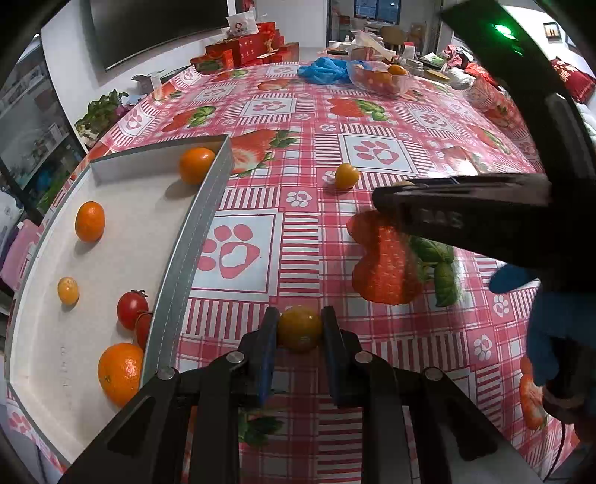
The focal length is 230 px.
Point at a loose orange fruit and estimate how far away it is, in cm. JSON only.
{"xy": [346, 176], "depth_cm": 17.3}
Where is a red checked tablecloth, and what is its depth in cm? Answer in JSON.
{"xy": [298, 231], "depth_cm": 16.2}
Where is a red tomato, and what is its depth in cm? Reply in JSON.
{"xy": [131, 309], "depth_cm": 10.9}
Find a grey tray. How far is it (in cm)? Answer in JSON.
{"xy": [186, 257], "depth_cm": 13.0}
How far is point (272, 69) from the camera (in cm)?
41.5
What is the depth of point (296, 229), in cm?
16.3
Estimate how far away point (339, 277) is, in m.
0.143
